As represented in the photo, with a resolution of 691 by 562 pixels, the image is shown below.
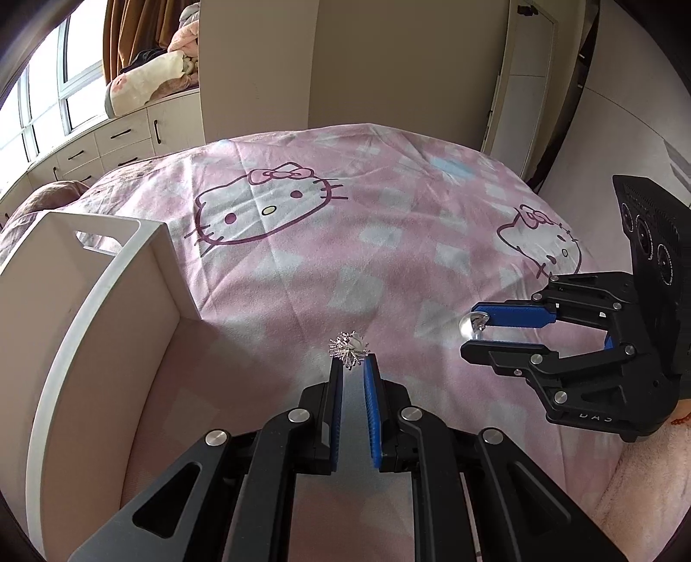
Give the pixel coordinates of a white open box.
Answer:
(103,311)

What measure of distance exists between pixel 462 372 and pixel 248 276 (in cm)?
18.8

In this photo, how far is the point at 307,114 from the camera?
2.511ft

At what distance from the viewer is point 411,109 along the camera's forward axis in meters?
0.888

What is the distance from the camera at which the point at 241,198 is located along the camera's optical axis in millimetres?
260

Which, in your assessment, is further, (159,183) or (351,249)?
(159,183)

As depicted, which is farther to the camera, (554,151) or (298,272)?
(554,151)

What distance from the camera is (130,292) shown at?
11.1 cm

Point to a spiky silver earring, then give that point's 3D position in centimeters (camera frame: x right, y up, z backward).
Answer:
(349, 344), at (0.0, -2.3, -13.3)

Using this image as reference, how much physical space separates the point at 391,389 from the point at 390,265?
14.4 cm

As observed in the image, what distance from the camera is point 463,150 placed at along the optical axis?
17.78 inches

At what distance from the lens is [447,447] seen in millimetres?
63

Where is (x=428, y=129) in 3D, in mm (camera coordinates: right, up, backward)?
(359, 757, -980)

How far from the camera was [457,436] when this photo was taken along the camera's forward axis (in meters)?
0.075

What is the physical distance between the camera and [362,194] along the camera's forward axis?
0.904 feet

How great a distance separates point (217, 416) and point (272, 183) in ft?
0.809

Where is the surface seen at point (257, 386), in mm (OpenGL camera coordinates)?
(-61, -59, -163)

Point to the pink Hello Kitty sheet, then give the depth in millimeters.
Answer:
(345, 241), 233 millimeters

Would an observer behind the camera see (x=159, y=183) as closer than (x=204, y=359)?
No

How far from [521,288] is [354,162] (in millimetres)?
257
